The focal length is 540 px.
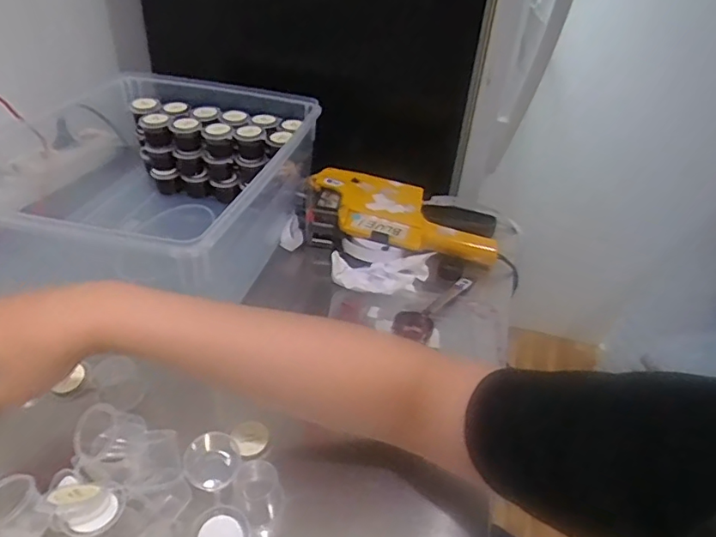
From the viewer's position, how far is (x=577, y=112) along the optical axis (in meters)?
0.955

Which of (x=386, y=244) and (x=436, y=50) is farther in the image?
(x=436, y=50)

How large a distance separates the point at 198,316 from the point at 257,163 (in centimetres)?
34.6

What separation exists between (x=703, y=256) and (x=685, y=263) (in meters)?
0.051

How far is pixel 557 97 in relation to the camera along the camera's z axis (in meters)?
0.919

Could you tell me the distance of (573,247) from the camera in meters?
1.424

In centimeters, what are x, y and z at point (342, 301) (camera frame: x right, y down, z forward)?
(-1.6, 3.5, 56.0)

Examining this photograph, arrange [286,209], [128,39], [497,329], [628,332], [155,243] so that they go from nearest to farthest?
[155,243] < [497,329] < [286,209] < [128,39] < [628,332]

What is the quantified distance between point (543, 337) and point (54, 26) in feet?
4.427

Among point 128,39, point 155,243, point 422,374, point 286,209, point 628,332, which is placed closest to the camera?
point 422,374

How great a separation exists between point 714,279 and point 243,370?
1.490 m

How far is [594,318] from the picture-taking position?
5.304 feet

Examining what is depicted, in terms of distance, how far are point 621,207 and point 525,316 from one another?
48.2cm

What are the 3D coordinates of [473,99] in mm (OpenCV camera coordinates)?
(153, -223, 709)

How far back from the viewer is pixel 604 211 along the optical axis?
4.381 feet

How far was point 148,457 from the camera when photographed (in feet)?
1.234

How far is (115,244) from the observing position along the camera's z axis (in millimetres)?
414

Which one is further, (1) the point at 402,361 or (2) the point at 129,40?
(2) the point at 129,40

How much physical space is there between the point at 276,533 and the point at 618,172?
1.076m

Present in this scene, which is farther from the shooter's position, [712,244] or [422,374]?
[712,244]

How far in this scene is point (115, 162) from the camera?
0.743m

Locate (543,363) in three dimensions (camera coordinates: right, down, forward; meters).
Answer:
(0.530, 0.270, 1.526)

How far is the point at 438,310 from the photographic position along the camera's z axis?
0.542m
